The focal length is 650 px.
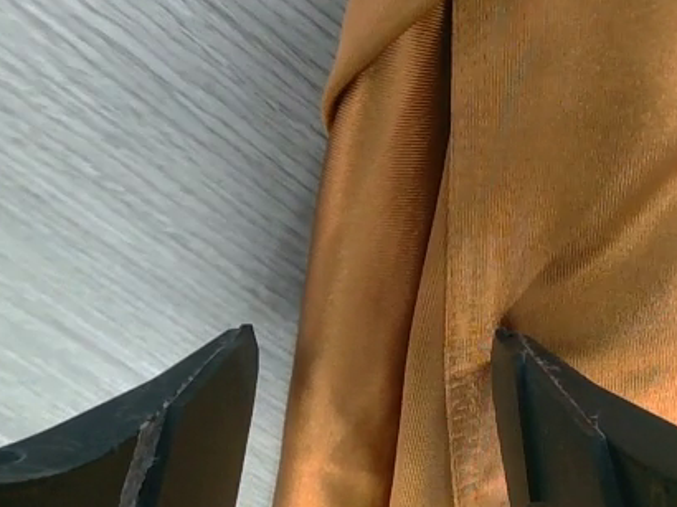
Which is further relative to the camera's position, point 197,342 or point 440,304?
point 197,342

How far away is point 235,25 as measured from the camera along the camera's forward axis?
13.4cm

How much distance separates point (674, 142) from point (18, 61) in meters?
0.136

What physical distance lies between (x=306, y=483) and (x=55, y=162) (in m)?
0.096

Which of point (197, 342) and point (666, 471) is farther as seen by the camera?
point (197, 342)

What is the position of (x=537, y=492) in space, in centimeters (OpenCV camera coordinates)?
(3.5, 4.3, 11.1)

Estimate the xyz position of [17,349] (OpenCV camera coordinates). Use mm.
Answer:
(-83, 25, 174)

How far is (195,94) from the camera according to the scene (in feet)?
0.462

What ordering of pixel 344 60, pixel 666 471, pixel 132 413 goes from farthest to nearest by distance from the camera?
pixel 344 60, pixel 132 413, pixel 666 471

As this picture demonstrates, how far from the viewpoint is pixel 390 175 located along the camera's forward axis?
0.421 feet

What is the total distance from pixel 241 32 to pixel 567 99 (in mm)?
66

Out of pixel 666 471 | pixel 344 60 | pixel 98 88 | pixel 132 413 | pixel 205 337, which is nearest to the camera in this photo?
pixel 666 471

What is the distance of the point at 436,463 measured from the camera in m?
0.147

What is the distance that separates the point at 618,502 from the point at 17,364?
0.156m

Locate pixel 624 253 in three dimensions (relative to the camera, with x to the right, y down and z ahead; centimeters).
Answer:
(5.9, 0.0, 12.8)

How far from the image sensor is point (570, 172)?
0.126 m

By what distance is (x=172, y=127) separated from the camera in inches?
5.68

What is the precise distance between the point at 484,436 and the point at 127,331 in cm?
9.2

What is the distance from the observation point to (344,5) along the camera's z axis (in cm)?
12.9

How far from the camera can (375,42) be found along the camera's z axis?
0.118m

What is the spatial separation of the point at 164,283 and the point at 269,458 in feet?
0.187

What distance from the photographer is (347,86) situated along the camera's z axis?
125 mm

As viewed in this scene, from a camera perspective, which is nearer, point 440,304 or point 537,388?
point 537,388
